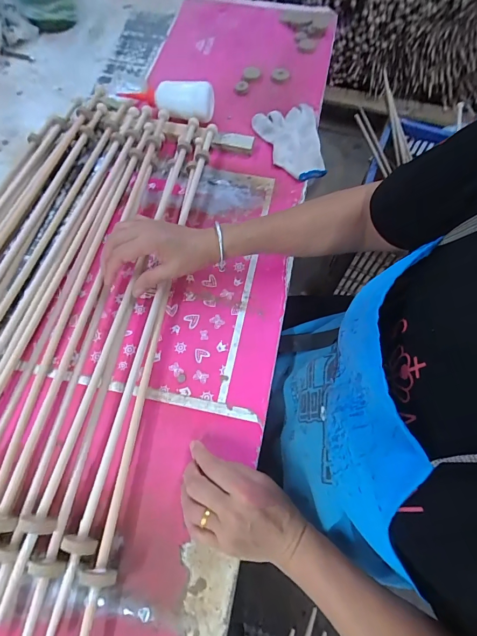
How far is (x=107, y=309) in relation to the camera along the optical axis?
49.0cm

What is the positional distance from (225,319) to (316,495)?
0.799ft

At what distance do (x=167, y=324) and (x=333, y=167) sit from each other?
1.277 metres

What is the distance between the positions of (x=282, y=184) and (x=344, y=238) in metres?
0.186

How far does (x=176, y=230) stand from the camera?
1.463 feet

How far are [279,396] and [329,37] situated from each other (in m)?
0.754

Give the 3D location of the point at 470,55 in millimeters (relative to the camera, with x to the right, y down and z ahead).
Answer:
(828, -939, 1244)

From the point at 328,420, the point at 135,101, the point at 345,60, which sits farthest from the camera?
the point at 345,60

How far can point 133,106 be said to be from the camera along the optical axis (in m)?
0.604

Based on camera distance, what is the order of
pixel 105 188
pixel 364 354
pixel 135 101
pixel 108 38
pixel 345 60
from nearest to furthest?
1. pixel 364 354
2. pixel 105 188
3. pixel 135 101
4. pixel 108 38
5. pixel 345 60

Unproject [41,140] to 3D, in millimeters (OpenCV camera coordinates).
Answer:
(-333, -300, 589)

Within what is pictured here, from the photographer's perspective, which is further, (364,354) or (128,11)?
(128,11)

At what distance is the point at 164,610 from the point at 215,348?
0.934 ft

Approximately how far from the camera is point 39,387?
446mm

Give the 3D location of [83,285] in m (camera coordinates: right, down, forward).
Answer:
(-0.226, -0.048, 0.509)

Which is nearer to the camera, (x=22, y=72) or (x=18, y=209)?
(x=18, y=209)

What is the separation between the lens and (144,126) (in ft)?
1.955

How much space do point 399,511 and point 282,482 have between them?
0.759ft

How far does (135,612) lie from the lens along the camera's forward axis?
1.155 feet

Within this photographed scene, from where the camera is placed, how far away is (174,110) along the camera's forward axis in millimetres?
614

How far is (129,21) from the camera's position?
741 millimetres

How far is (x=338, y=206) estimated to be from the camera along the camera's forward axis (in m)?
0.442
